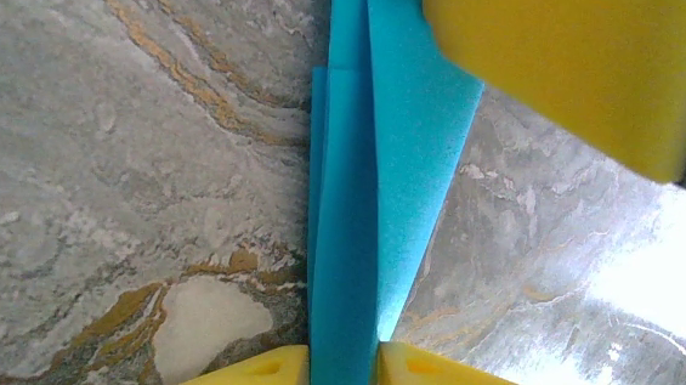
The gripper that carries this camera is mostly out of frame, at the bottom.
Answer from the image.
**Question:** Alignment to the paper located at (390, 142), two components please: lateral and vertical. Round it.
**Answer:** Right by 1 cm, up by 4 cm.

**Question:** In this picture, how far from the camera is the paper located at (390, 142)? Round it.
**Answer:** 9 cm.

